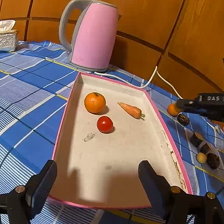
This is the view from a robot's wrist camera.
(1) how wide the red tomato near (104, 124) is? Answer in millimeters.
Solution: 27 mm
(2) How far is the tan fruit near (201, 158) from me, looking through this camera? Answer in millimeters.
Solution: 244 mm
(3) As seen in the photo, which lies farther from the camera: the pink kettle near (92, 36) or the tissue box near (0, 40)?
Solution: the tissue box
(4) Find the distance between the pink-rimmed white tray near (152, 107) and the camera. Answer in millimeters.
Solution: 296 mm
